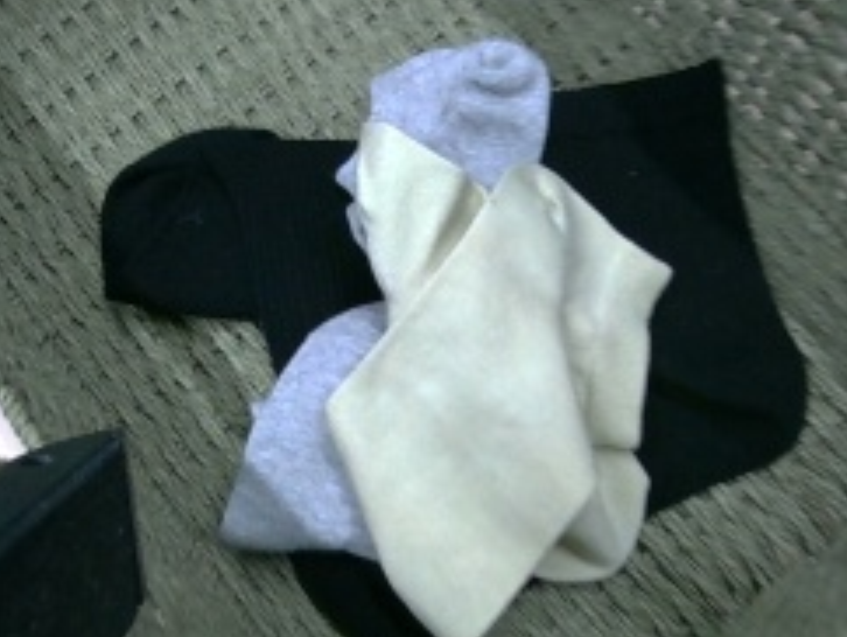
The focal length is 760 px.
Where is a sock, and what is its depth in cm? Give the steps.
Pixel: (463, 96)
Endpoints: (409, 60), (545, 141)
Span in pixels = √((545 - 409)² + (141 - 60)²) = 158 px
Real span ≈ 5.7 cm
Distance from the camera = focal length · real span / span in pixels = 760 · 5.7 / 158 = 27.4 cm
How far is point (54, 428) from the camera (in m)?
0.219
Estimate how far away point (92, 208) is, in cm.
29.4
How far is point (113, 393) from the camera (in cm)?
27.9
